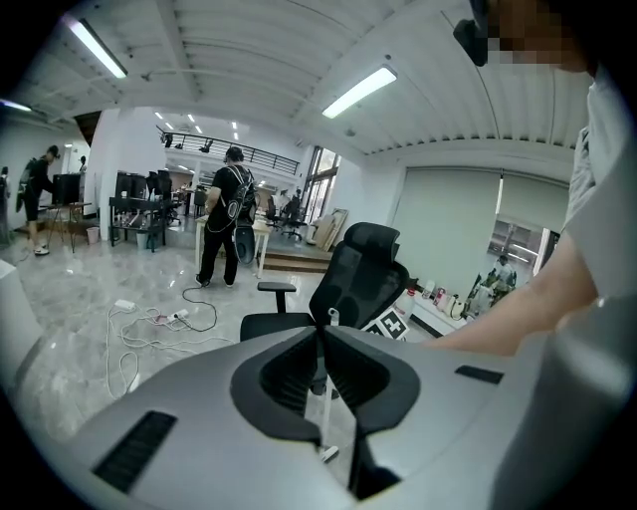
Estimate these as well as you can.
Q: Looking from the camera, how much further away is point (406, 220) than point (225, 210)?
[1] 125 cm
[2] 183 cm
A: [1]
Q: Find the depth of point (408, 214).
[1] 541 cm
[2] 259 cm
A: [2]
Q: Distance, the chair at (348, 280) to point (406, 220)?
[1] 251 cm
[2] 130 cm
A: [1]
